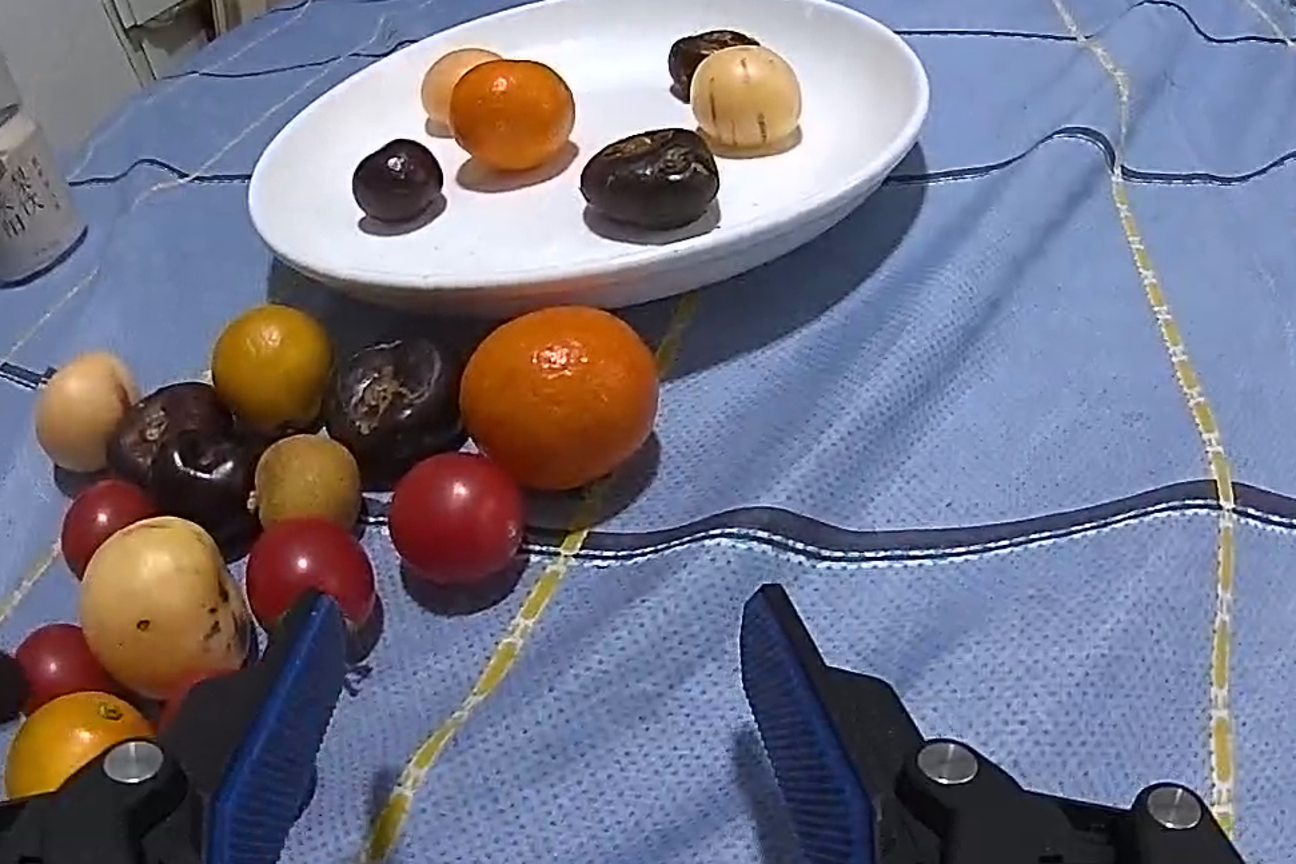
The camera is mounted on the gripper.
Moving the red tomato at column 455, row 517 only sideways to close the gap with the dark wrinkled fruit at column 656, row 179, does it go left or right?
right
The gripper is over the dark wrinkled fruit at column 656, row 179 and must go to the red tomato at column 455, row 517. Which way across the image should it move, right or left?
left
When adding a border on one side to centre the white plate at column 299, row 196, which side gets the border, right or left?
left
